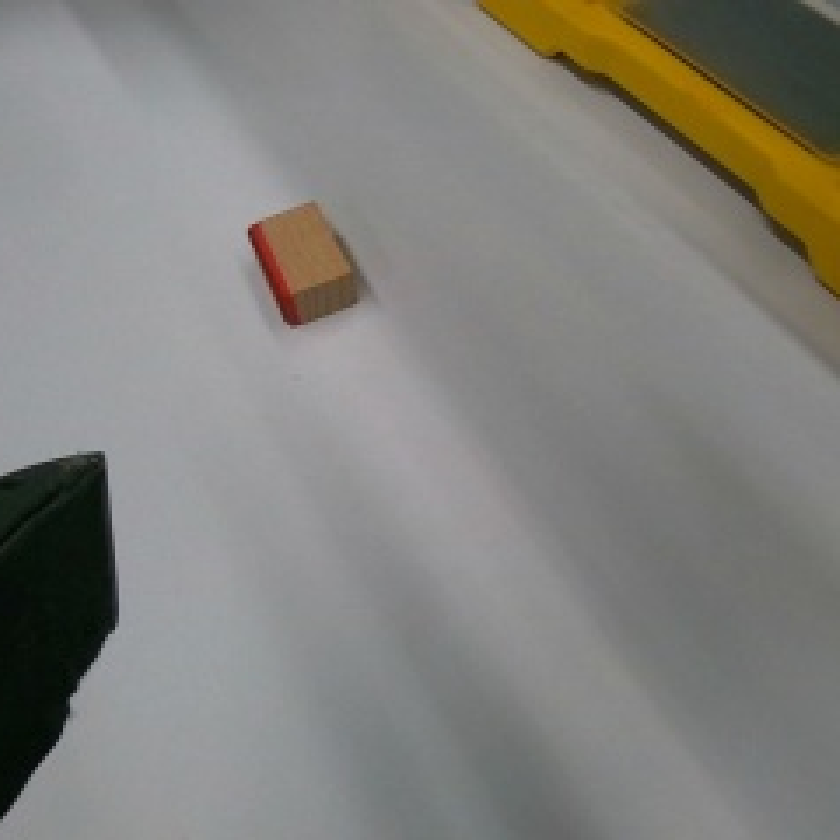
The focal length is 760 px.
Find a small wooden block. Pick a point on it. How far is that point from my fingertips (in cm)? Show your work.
Where the fingertips would meet: pixel (468, 464), depth: about 11.2 cm
Small wooden block: pixel (302, 260), depth: about 23.7 cm
Forward = object depth - fingertip depth = 23.7 - 11.2 = 12.5 cm
Right of the fingertips: about -4.2 cm
Down from the fingertips: about -5.6 cm
Distance = sqrt(forward^2 + right^2 + down^2) = sqrt(12.5^2 + (-4.2)^2 + (-5.6)^2) = 14.3 cm
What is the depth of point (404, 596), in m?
0.197
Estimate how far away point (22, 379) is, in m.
0.238
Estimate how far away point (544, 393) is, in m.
0.226
